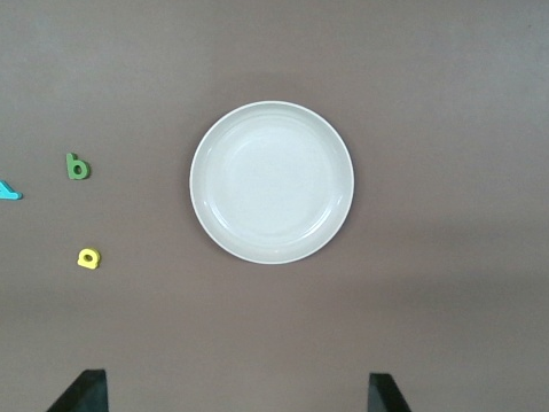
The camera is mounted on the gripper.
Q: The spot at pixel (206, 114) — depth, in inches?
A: 21.5
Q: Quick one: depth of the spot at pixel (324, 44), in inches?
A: 21.0
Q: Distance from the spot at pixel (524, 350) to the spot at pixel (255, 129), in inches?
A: 18.6
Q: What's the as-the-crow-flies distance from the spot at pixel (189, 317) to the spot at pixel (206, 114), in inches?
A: 10.5
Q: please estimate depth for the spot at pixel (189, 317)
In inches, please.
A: 23.3
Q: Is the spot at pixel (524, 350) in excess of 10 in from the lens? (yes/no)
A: yes
